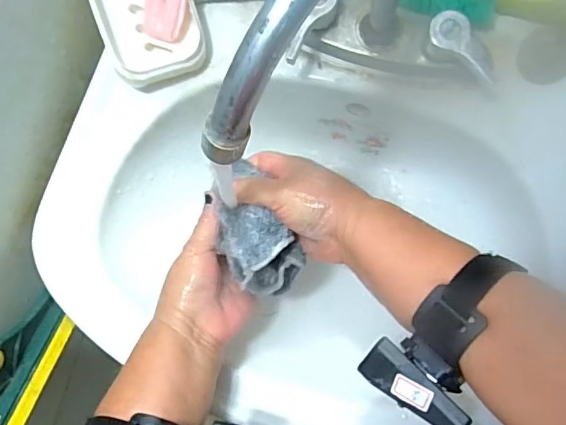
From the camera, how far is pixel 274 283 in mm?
383

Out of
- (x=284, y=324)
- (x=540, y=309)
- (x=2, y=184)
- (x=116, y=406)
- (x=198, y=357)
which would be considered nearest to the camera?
(x=540, y=309)

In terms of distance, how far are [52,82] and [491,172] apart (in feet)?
1.29

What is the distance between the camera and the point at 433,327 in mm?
293

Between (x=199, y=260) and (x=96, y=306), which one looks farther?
(x=96, y=306)

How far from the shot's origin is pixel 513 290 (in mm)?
281

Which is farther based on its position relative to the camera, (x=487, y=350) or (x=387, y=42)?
(x=387, y=42)

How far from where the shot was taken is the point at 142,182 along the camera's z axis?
47.6cm

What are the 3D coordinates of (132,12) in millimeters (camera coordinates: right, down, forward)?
(-131, -174, 432)

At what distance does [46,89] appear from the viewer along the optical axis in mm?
422

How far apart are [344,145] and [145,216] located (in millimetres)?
215

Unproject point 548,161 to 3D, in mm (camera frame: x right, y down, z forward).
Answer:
(220, -42, 421)

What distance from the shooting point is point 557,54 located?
1.335ft

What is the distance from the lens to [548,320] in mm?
263

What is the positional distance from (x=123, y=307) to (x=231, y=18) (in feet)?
0.91

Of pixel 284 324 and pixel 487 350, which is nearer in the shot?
pixel 487 350

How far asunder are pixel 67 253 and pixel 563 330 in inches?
15.12

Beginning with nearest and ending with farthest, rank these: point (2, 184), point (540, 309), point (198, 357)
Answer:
point (540, 309) → point (198, 357) → point (2, 184)

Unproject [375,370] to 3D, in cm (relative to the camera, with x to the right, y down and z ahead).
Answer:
(5.9, 10.0, 31.6)

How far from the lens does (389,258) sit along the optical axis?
1.041 feet

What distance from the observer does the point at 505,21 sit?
40.8 cm

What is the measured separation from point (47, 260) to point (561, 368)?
1.295 feet

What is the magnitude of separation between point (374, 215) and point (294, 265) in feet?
0.28
